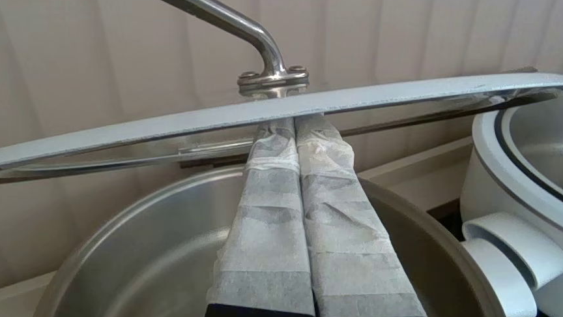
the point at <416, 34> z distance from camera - 20.5 inches
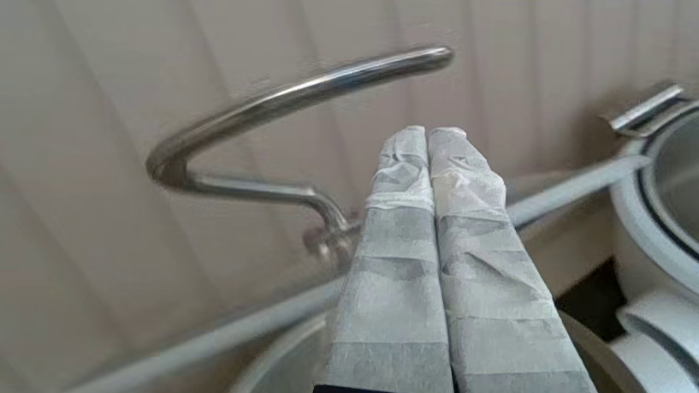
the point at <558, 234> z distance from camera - 24.5 inches
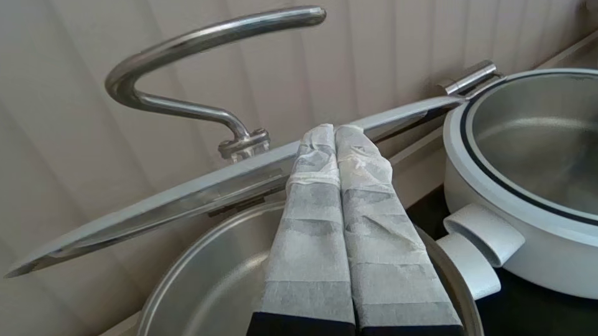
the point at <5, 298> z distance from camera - 17.6 inches
